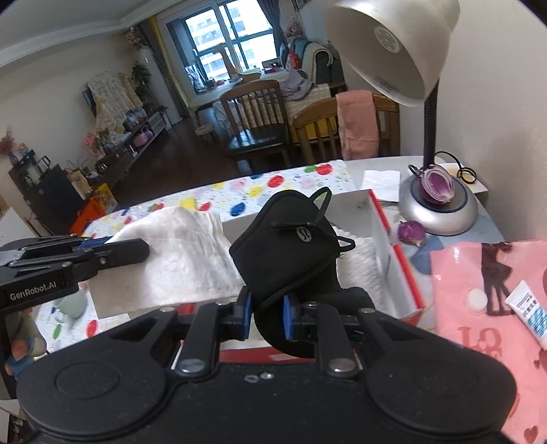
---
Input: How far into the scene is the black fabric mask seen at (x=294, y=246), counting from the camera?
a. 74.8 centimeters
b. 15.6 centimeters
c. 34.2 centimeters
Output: b
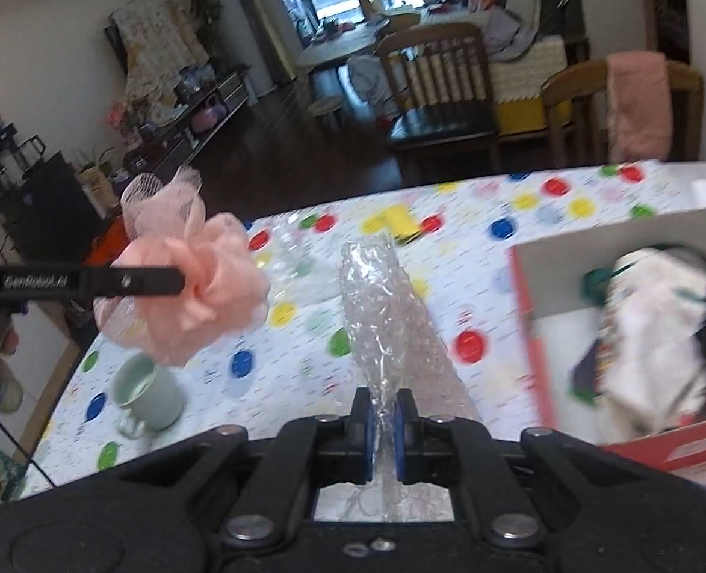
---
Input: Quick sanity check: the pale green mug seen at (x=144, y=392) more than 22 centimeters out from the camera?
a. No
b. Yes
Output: b
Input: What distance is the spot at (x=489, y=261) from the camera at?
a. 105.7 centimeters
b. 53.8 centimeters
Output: b
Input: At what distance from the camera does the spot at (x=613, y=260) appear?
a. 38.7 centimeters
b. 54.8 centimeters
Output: a
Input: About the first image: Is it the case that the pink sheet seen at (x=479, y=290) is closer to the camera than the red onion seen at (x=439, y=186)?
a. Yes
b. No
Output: a
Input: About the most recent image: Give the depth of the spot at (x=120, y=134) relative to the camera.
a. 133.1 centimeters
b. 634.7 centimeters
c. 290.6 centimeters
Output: c
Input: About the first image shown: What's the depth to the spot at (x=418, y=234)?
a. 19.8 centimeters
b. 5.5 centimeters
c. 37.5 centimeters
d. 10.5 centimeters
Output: c
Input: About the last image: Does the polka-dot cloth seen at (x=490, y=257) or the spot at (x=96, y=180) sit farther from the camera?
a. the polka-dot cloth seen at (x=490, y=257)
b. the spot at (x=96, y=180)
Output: b
